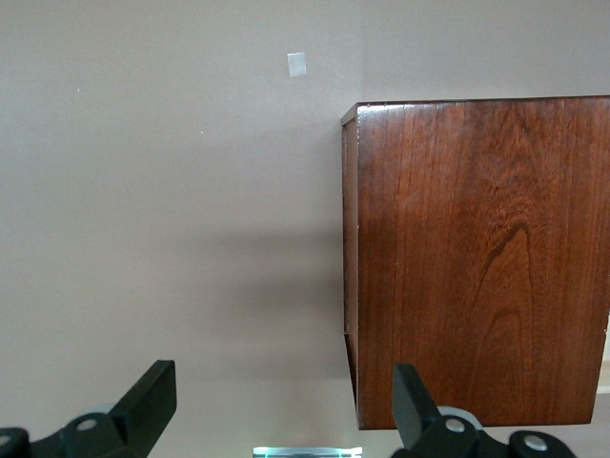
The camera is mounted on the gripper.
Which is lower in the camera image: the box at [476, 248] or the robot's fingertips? the robot's fingertips
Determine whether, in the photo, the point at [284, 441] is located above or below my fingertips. below
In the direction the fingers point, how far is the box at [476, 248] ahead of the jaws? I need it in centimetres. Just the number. 18.6
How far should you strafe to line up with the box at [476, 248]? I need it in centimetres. 16.8 right
